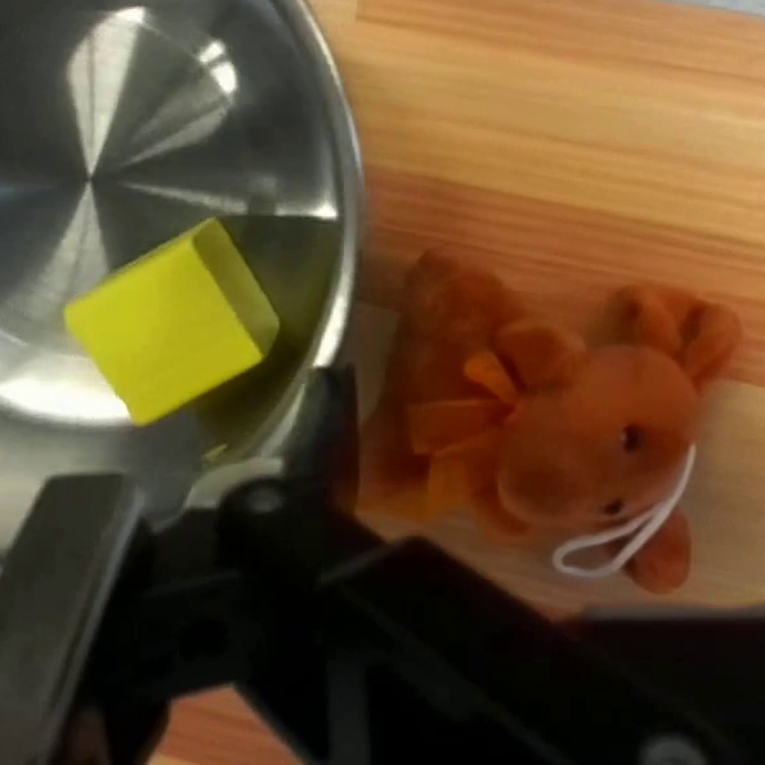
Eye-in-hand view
Input: The yellow block near (173, 325) and the brown plushy near (533, 428): distance in millimeters? Answer in JSON.
Output: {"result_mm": 79}
Input: How broad is the yellow block in millimeters? Answer in JSON.
Output: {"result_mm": 38}
Input: depth of the brown plushy
In millimeters, please. Answer in JSON.
Output: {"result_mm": 199}
